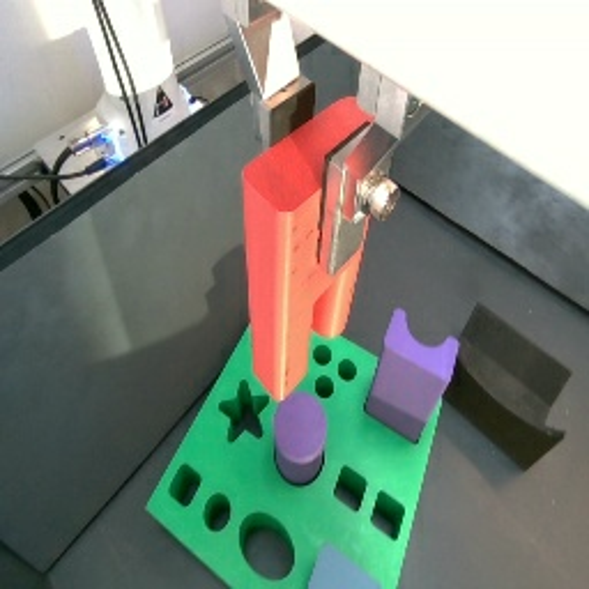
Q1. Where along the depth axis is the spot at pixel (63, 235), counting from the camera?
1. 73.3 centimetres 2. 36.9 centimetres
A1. 2.

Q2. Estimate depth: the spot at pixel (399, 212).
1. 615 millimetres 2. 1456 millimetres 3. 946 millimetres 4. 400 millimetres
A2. 1.

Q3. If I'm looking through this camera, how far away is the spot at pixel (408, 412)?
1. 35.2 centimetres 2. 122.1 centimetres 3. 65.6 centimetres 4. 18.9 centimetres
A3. 1.

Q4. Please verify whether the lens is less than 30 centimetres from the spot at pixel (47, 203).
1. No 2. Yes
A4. 1.

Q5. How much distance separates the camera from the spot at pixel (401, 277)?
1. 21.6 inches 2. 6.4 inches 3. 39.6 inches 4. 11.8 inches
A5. 1.

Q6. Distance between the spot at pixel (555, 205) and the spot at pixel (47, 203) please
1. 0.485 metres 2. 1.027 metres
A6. 2.

